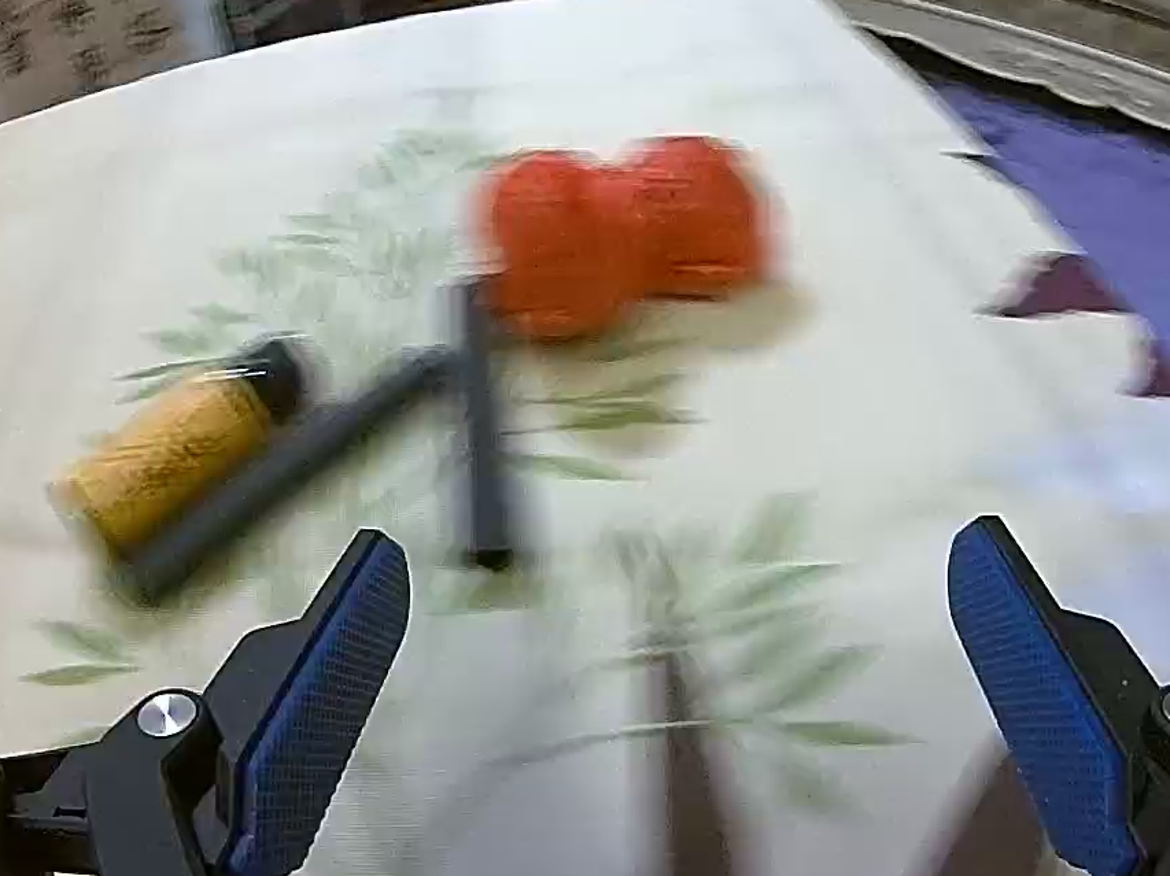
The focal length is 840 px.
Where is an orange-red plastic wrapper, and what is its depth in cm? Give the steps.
Pixel: (700, 203)
Edges: (684, 138), (712, 296)
Span in pixels = sqrt((712 - 684)**2 + (296 - 138)**2) = 160 px
True span ~ 4.2 cm
Distance = focal length * true span / span in pixels = 840 * 4.2 / 160 = 22.1 cm
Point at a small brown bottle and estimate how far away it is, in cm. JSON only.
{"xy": [211, 420], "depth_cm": 17.2}
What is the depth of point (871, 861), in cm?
12.3
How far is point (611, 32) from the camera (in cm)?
35.7
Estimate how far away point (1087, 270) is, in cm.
23.6
